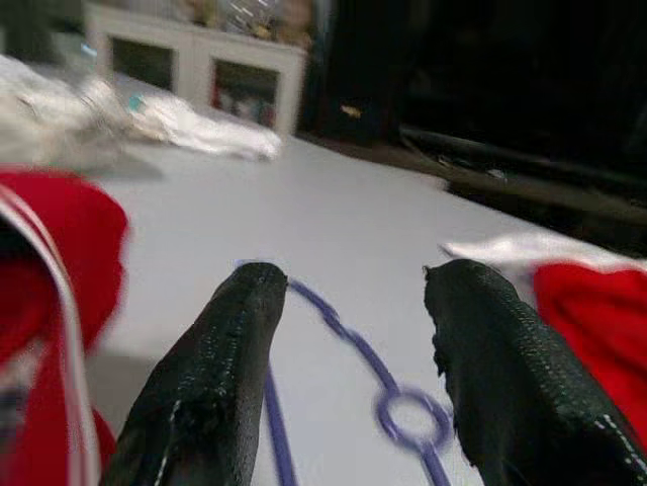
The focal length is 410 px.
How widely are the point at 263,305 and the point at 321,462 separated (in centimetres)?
15.7

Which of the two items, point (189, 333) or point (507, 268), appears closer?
point (189, 333)

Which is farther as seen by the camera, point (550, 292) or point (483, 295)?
point (550, 292)

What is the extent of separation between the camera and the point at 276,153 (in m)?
0.770

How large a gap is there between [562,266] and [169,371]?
0.431 metres

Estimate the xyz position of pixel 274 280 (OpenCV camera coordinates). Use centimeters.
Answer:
(-1.2, 1.1, 9.8)

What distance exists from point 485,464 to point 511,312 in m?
0.027

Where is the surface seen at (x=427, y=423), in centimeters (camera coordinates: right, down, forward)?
(6.1, 11.2, 24.1)

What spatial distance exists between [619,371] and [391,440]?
0.535 feet

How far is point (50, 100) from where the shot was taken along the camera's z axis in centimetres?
55.0

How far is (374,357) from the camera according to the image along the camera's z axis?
0.286 m

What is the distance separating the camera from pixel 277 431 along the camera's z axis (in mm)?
214

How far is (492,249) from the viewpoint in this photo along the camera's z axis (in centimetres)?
50.5

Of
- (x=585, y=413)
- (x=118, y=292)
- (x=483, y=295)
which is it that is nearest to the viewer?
(x=585, y=413)

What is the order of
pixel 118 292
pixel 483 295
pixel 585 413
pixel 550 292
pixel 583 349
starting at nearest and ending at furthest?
pixel 585 413
pixel 483 295
pixel 118 292
pixel 583 349
pixel 550 292

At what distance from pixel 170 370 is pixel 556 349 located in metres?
0.060

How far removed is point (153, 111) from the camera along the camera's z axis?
27.22 inches

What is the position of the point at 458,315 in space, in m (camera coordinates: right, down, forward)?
(0.028, 0.016, 0.084)

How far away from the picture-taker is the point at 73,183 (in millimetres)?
157

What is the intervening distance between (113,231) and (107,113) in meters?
0.355

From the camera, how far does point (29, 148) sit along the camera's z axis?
1.372ft

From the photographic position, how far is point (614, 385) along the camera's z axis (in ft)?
0.837

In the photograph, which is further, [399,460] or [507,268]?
[507,268]
